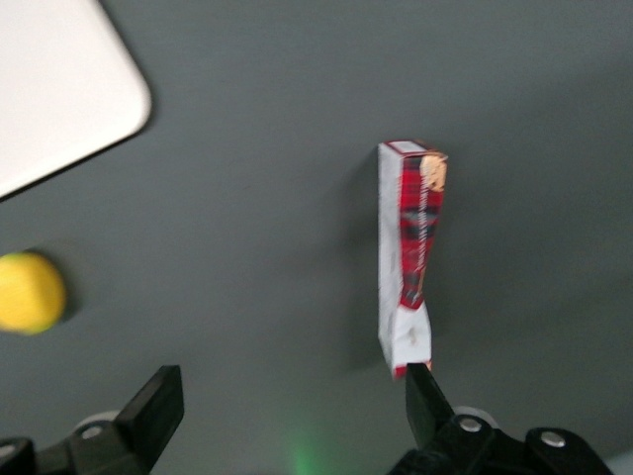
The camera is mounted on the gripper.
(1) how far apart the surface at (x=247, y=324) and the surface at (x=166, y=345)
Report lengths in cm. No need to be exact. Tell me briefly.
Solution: 11 centimeters
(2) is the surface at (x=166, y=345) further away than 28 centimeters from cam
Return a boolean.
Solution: True
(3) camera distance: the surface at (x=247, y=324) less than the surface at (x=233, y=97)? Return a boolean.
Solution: False
